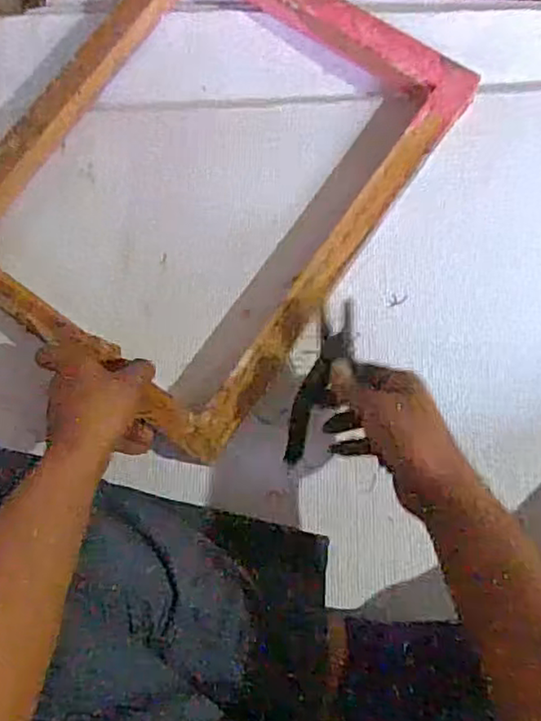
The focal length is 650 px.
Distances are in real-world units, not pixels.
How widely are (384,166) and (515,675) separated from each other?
0.412 m

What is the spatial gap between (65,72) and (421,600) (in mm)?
583

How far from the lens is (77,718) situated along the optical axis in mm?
399

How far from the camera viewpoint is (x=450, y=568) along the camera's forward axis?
19.09 inches

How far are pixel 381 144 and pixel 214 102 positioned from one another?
0.609 ft

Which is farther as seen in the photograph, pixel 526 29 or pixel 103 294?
pixel 526 29

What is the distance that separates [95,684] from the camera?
419mm

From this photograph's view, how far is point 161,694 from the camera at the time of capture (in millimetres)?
431

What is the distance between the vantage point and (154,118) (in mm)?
651

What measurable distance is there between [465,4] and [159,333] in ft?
1.700

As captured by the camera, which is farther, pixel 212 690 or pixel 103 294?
pixel 103 294

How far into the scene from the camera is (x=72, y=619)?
0.445 metres

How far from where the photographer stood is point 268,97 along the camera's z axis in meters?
0.676

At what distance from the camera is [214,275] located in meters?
0.652

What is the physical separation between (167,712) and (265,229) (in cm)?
43.0

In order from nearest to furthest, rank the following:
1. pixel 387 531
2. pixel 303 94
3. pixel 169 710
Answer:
pixel 169 710 → pixel 387 531 → pixel 303 94

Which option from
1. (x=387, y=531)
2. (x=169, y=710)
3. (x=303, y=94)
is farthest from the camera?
(x=303, y=94)

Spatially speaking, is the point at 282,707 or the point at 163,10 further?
the point at 163,10

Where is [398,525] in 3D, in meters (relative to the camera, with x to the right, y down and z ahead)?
(0.109, 0.142, 0.594)

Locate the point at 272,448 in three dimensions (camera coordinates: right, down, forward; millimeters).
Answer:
(0, 75, 578)

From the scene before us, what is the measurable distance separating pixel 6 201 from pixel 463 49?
556 millimetres

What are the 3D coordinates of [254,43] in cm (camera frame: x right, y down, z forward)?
(-1.7, -33.9, 66.4)

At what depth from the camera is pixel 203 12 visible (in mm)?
656
